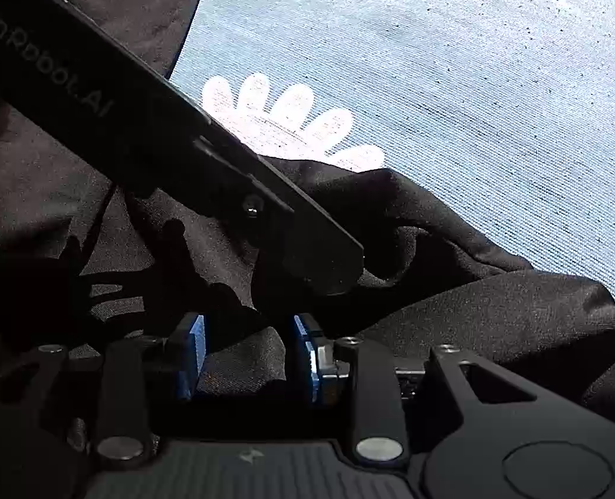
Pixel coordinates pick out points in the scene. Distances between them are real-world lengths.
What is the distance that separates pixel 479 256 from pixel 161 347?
122 mm

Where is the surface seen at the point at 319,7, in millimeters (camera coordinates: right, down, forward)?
(10, -139, 228)

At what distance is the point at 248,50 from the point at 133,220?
0.12m

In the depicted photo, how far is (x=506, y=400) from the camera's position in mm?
75

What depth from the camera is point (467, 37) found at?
0.20 m

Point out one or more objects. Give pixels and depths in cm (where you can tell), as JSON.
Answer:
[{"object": "sheet", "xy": [443, 51], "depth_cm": 20.3}, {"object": "trousers", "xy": [502, 316]}]

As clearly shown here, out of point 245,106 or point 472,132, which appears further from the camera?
point 245,106

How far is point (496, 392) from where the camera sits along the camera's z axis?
0.08 metres

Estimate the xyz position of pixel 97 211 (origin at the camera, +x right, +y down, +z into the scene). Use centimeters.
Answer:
(-10.3, -1.8, 20.0)

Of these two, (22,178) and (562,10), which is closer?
(562,10)

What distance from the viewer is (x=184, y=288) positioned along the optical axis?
168 mm

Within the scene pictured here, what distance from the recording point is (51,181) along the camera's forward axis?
224 millimetres

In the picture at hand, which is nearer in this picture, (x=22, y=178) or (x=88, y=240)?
(x=88, y=240)

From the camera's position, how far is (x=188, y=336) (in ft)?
0.34

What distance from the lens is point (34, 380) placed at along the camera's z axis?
0.07 meters

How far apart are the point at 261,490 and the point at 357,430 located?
20 millimetres

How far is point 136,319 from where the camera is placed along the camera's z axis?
16.9cm

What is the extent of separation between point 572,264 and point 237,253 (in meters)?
0.14
